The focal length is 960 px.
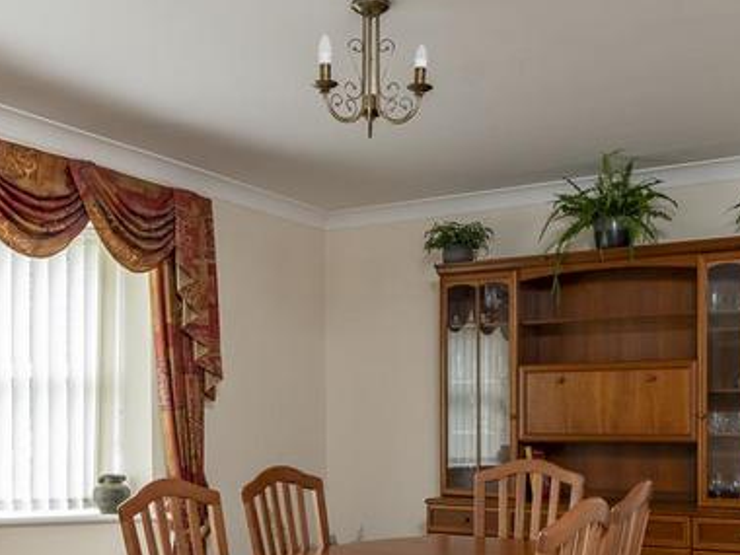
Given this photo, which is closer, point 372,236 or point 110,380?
point 110,380

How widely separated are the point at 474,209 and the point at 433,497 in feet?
5.53

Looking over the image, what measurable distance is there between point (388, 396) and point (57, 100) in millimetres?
2691

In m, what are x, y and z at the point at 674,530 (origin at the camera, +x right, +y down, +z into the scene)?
(1.41, 1.18, 4.40)

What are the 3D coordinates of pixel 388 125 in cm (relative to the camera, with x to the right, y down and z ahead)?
(8, -65, 428)

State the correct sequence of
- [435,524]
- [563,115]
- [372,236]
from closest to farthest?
[563,115] < [435,524] < [372,236]

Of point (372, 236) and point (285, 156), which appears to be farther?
point (372, 236)

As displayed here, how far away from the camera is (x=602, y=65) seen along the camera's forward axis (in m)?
3.58

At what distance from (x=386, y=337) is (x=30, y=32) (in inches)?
121

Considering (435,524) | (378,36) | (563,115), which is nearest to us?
(378,36)

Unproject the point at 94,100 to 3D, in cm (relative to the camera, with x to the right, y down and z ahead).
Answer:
(-112, -71, 400)

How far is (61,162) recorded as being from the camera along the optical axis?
4.27 m

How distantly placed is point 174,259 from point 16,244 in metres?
0.91

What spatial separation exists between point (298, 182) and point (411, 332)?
1.16 m

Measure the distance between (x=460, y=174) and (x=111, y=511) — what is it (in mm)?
2464

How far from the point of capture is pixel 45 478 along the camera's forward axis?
461cm

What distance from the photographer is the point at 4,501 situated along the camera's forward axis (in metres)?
4.52

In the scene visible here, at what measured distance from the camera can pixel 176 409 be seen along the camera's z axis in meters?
4.68

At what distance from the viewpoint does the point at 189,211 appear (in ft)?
16.2

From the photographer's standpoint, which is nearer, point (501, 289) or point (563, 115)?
point (563, 115)

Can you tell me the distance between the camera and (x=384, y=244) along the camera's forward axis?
5940 mm

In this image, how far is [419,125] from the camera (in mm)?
4295

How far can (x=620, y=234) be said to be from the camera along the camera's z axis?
4.74m
